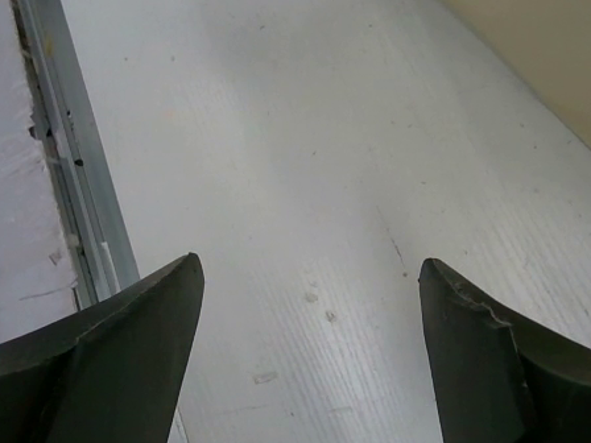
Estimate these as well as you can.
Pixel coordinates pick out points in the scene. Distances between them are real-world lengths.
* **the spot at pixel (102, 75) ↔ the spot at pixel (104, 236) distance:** 11.5 cm
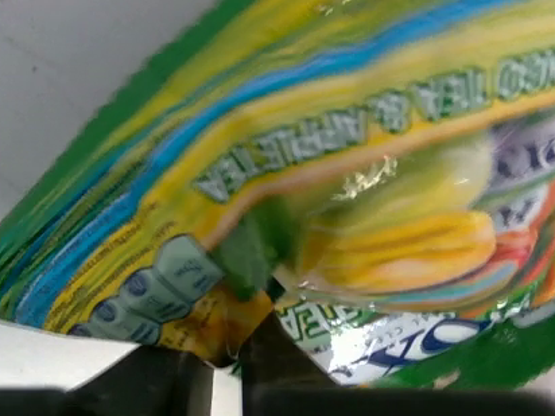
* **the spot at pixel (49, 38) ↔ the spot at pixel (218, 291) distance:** 5.9 cm
